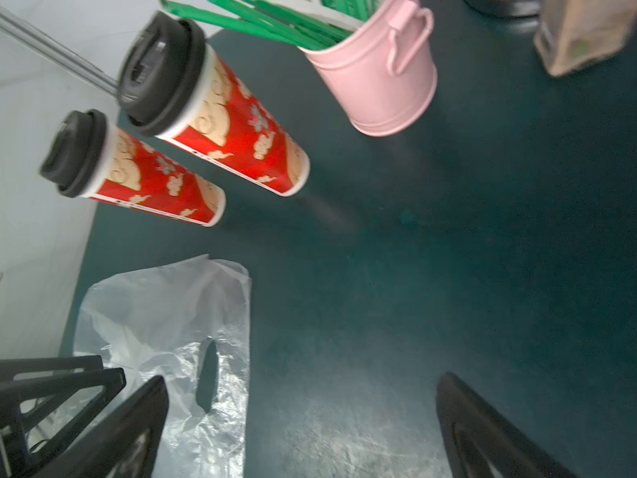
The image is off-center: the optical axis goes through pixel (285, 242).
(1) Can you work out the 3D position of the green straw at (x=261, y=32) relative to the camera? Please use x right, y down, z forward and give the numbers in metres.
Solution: (-0.025, -0.141, 0.201)
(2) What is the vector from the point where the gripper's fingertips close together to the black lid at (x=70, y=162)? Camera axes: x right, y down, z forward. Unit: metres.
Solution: (-0.212, -0.116, 0.159)
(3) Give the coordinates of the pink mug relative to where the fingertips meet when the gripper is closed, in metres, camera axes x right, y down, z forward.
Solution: (0.065, -0.175, 0.121)
